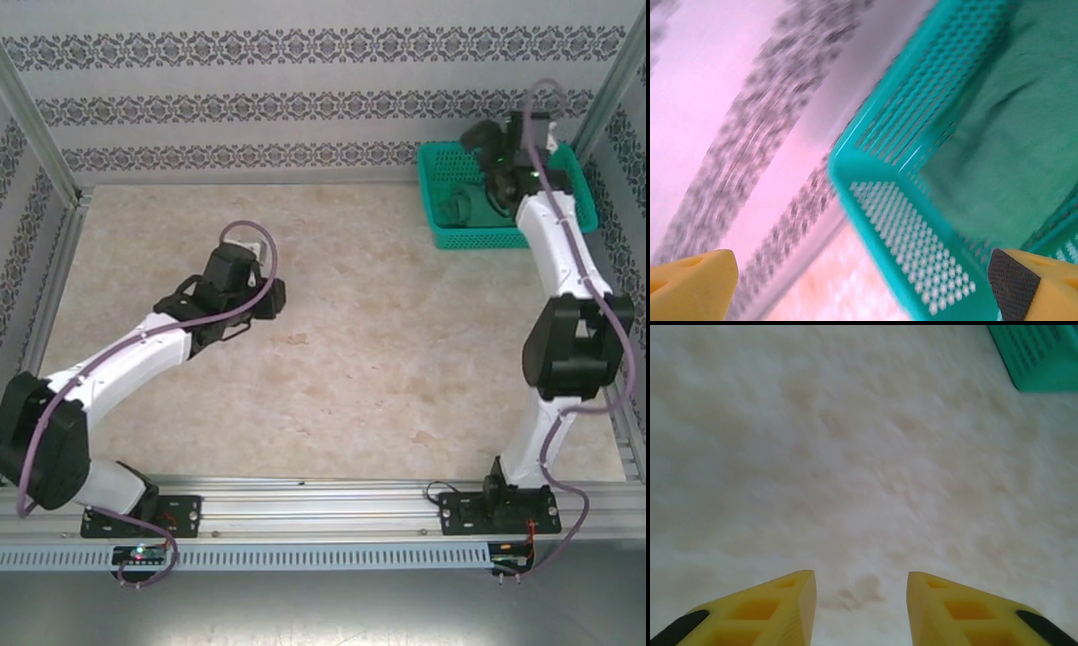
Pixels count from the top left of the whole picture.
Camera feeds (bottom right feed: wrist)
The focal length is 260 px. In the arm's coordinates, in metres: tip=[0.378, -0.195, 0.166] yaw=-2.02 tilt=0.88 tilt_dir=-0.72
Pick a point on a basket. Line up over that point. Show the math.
Basket: pixel (1038, 351)
Spot straight below the gripper: (806, 589)
Gap right in the picture ≈ 0.275 m
Gap up in the picture ≈ 0.302 m
Picture right, in the arm's axes = (cos(yaw), sin(yaw)) = (cos(-2.02), sin(-2.02)) = (-0.434, -0.901)
Picture up, in the arm's axes = (-sin(yaw), cos(yaw)) = (0.901, -0.434)
Move = gap right × picture right + gap up × picture up = 0.275 × (-0.434, -0.901) + 0.302 × (0.901, -0.434) = (0.153, -0.379) m
New position = tip + move = (0.378, -0.195) + (0.153, -0.379) = (0.531, -0.574) m
Length of the move = √(0.153² + (-0.379)²) = 0.409 m
Already lined up (within 0.02 m)? 0.409 ≥ 0.02, so no
